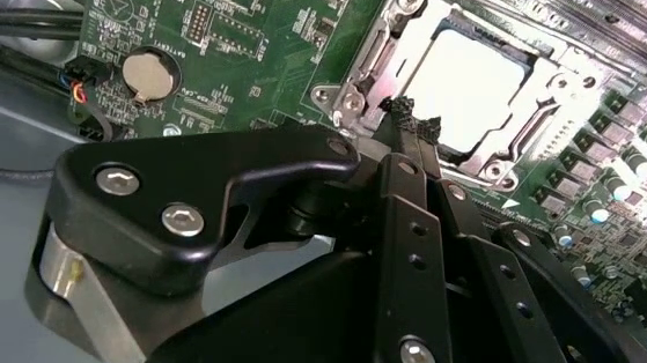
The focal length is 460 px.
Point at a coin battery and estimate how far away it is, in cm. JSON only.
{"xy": [146, 71], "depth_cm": 18.1}
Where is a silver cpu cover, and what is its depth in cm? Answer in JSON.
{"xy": [379, 41], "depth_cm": 17.3}
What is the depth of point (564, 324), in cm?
9.8
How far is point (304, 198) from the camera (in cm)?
10.6
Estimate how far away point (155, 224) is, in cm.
6.9
